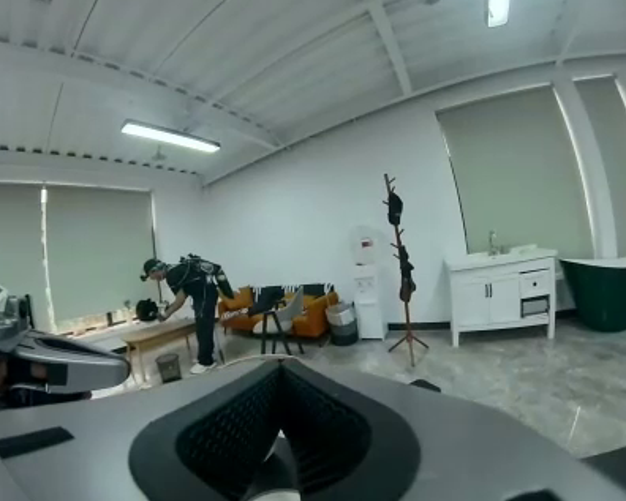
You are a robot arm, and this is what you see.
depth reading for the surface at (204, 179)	3.62 m
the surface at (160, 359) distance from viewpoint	1.72 m
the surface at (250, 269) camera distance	3.39 m
